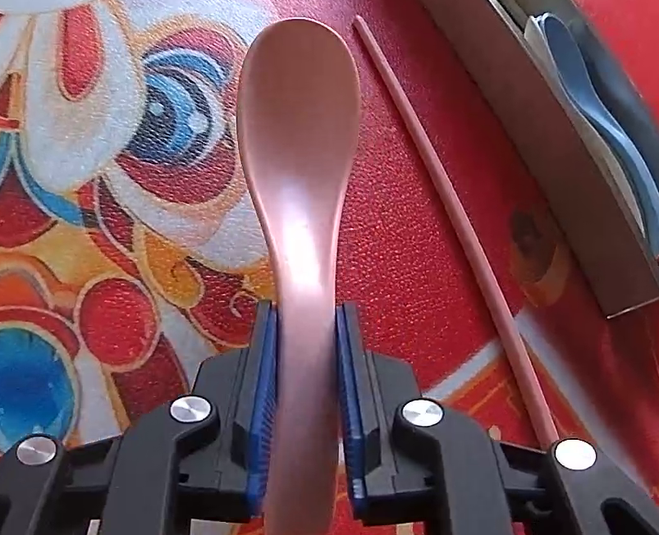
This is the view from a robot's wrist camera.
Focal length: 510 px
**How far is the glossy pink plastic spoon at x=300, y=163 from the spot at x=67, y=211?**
7.4 cm

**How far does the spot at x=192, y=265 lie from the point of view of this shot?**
15.2 cm

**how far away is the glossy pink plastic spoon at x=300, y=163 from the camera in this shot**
13.4 cm

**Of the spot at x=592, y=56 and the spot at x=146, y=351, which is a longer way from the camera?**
the spot at x=592, y=56

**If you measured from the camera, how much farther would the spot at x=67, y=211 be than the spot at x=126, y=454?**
7.0 cm

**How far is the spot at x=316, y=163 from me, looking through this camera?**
13.5 cm

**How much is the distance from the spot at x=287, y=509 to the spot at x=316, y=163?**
8.9 cm

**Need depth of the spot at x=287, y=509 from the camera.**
10.6 cm

